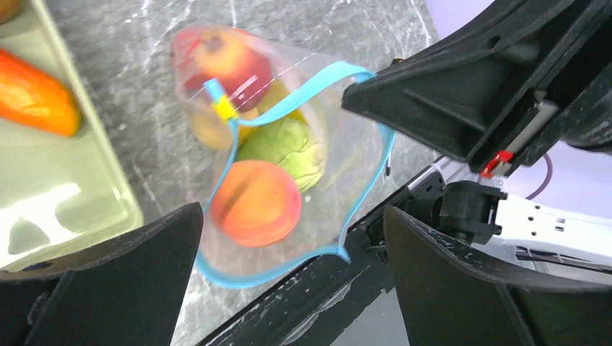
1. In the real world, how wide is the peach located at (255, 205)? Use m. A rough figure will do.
approximately 0.07 metres
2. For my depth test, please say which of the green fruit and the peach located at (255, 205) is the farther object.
the green fruit
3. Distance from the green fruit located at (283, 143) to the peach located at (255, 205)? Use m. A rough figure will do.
approximately 0.09 metres
